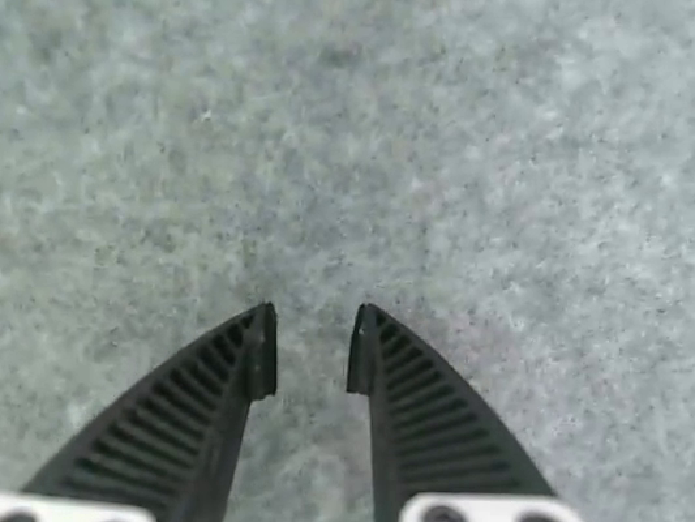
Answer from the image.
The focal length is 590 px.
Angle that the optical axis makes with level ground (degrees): 78
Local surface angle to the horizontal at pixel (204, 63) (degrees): 0
